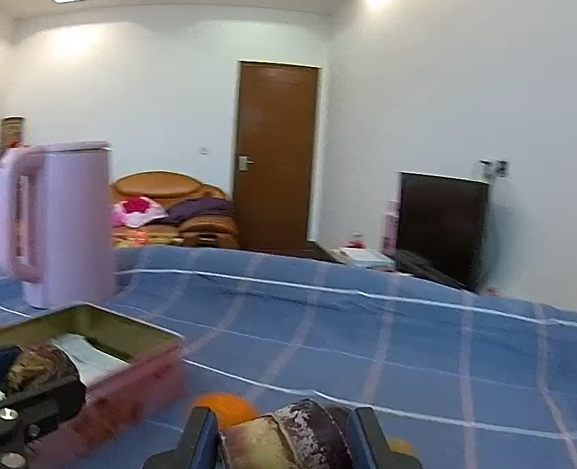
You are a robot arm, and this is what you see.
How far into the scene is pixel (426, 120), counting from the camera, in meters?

The range from the camera to pixel (426, 120) is 2.31 m.

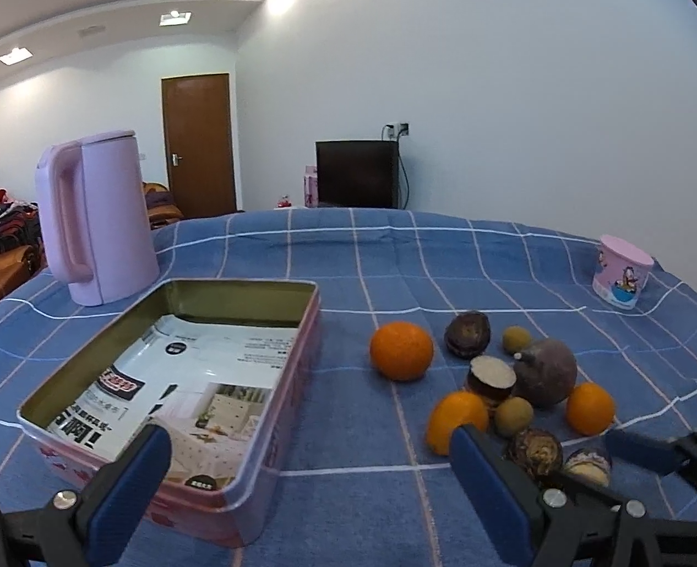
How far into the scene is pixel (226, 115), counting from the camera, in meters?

The range from the camera to pixel (226, 115) is 3.82 m.

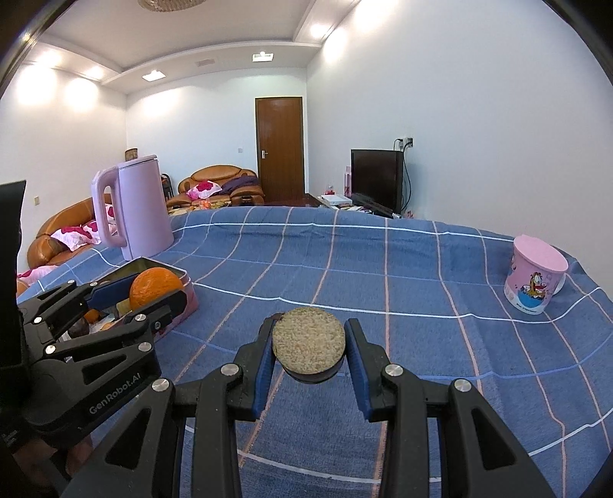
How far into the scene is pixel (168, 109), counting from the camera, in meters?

The range from the camera to pixel (168, 109) is 3.03 m.

